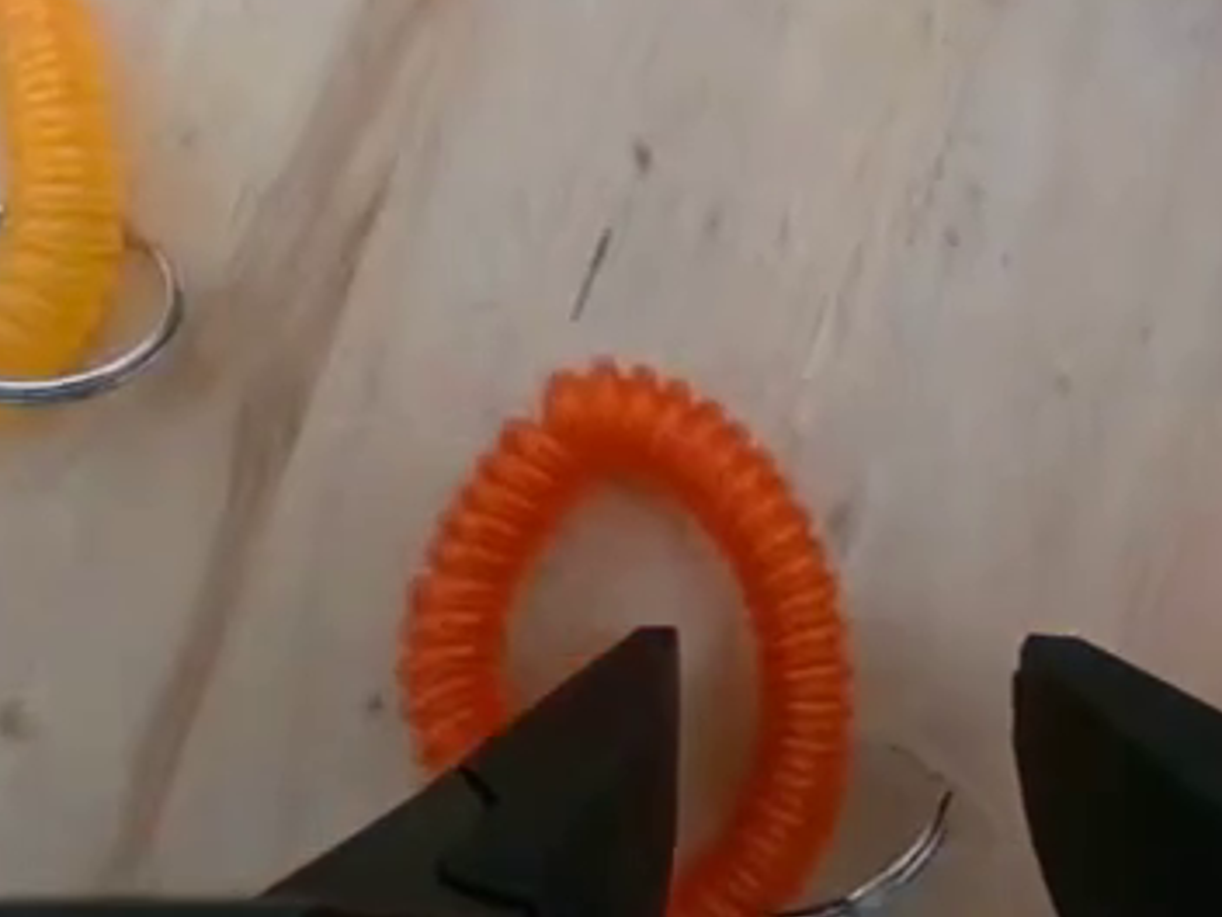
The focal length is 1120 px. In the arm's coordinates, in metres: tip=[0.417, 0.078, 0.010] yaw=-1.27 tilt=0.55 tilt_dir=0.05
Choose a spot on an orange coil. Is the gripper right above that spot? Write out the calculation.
Orange coil: pixel (803, 654)
Going straight down, the gripper lands at: (844, 667)
Error right in the picture ≈ -0.005 m
Error up in the picture ≈ 0.001 m
Picture right, in the arm's axes = (cos(yaw), sin(yaw)) = (cos(-1.27), sin(-1.27)) = (0.296, -0.955)
Picture up, in the arm's axes = (-sin(yaw), cos(yaw)) = (0.955, 0.296)
Move = error right * picture right + error up * picture up = -0.005 * (0.296, -0.955) + 0.001 * (0.955, 0.296) = (-0.001, 0.005) m
Goal = tip + move = (0.417, 0.078) + (-0.001, 0.005) = (0.416, 0.083) m
Length of the move = sqrt((-0.001)^2 + 0.005^2) = 0.005 m
Lined up (within 0.02 m)? 0.005 < 0.02, so yes
